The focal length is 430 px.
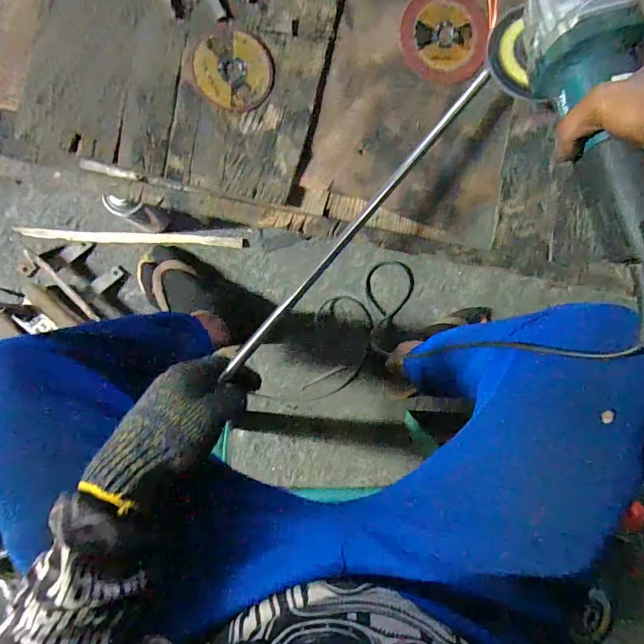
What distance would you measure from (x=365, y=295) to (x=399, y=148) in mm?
421

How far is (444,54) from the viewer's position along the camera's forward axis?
0.440 m

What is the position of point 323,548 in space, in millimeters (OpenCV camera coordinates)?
(2, 202, 388)

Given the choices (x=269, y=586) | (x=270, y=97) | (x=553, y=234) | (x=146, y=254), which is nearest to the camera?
(x=269, y=586)

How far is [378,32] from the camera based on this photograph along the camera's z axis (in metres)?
0.428

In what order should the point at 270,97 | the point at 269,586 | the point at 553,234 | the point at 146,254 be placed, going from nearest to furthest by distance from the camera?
1. the point at 269,586
2. the point at 270,97
3. the point at 553,234
4. the point at 146,254

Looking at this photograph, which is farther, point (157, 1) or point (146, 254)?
point (146, 254)

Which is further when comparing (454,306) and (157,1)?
(454,306)

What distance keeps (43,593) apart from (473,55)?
0.584 metres

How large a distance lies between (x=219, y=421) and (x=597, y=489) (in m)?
0.323

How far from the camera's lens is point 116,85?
0.383 m

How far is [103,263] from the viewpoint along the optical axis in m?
0.790

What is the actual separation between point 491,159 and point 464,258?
0.105 meters

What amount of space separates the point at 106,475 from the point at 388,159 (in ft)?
1.240

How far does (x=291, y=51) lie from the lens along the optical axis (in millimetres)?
414

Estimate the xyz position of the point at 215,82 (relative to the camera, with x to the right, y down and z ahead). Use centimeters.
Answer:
(-9.8, -22.0, 40.0)

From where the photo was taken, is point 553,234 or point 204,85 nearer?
point 204,85

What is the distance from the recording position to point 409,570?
0.381 meters

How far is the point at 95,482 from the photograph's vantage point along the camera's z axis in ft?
1.012

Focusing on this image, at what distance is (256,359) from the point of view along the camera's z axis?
823 mm

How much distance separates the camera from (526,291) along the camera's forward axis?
84.9 cm

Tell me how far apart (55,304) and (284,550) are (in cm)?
63.2

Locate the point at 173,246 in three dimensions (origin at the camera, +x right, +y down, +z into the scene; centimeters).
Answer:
(-27.3, -13.9, 79.7)
